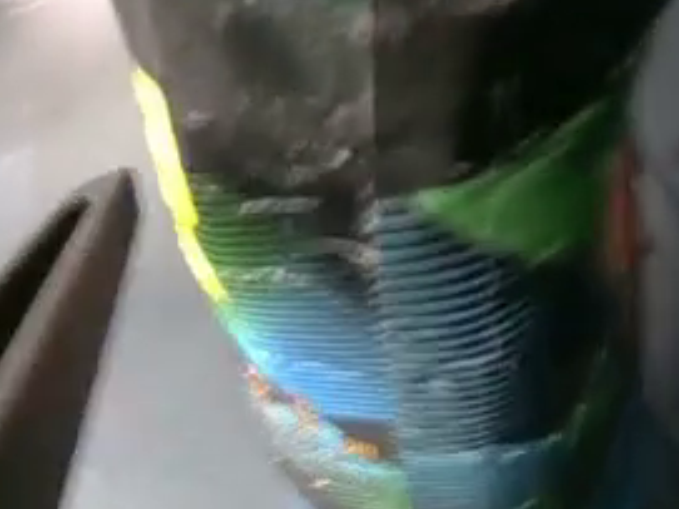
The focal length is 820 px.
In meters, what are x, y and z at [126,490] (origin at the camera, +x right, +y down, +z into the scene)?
(-0.052, 0.058, 0.208)

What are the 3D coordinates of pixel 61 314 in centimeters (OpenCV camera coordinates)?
(-3.1, 0.7, 9.6)

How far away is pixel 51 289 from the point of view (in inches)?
3.81

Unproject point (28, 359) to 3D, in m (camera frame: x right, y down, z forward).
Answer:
(-0.032, 0.011, 0.089)

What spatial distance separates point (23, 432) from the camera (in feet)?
0.28

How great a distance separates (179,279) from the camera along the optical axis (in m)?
0.25

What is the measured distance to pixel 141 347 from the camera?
0.777ft

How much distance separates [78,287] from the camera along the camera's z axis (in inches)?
3.99

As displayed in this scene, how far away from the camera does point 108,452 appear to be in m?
0.21

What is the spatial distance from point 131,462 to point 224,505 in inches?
1.10

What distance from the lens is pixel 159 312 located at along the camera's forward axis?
245 millimetres

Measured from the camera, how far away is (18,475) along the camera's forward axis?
86 mm

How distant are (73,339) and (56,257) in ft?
0.04

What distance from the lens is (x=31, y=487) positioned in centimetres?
8.9
